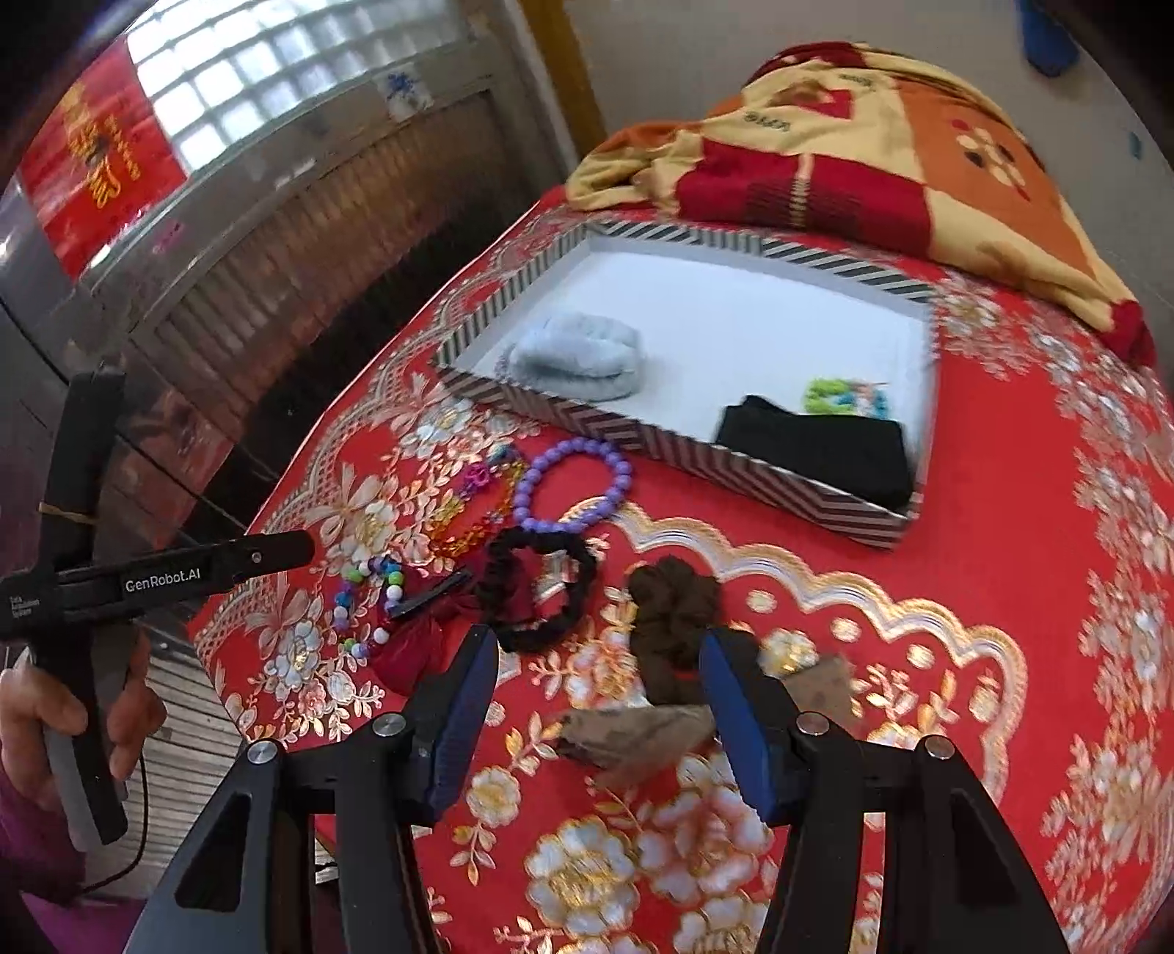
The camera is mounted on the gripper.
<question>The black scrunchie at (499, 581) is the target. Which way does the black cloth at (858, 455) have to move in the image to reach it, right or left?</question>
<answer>left</answer>
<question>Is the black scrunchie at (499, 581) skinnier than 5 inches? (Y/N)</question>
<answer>Y</answer>
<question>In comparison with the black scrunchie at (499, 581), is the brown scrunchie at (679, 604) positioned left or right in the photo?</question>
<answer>right</answer>
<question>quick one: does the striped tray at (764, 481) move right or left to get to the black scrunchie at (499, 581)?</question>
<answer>left</answer>
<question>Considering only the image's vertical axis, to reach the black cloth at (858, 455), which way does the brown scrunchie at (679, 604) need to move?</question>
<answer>up</answer>
